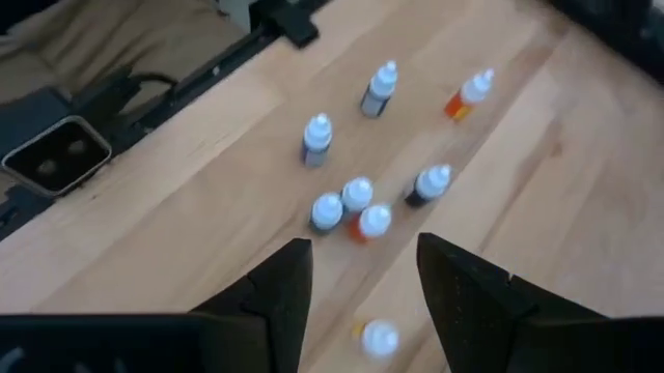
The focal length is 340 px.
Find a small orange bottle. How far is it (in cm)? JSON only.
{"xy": [471, 94], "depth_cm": 25.3}
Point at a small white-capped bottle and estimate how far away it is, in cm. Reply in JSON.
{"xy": [379, 92], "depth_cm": 24.1}
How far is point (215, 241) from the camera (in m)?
0.215
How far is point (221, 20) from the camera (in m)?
0.298
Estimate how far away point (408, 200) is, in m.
0.243
